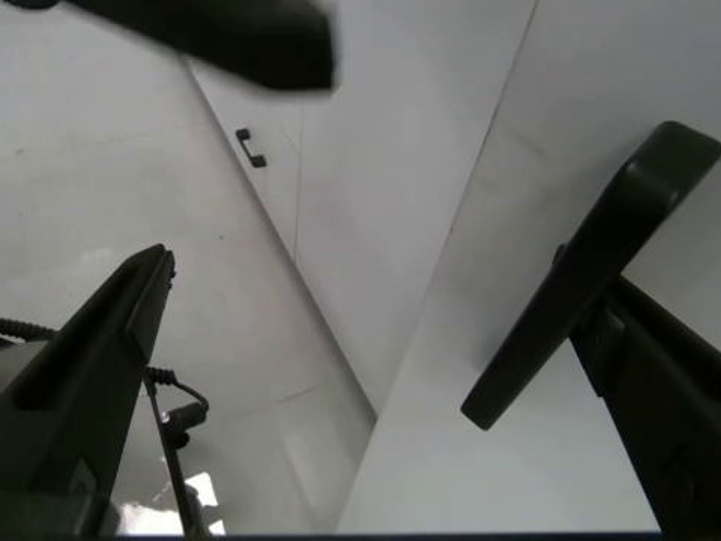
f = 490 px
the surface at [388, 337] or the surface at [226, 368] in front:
surface at [388, 337]
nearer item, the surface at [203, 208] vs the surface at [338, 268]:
surface at [338, 268]
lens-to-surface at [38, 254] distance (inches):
33.4
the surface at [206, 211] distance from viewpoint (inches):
38.6
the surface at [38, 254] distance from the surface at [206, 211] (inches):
12.3
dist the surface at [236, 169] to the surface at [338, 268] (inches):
18.1
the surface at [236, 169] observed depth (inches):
42.0
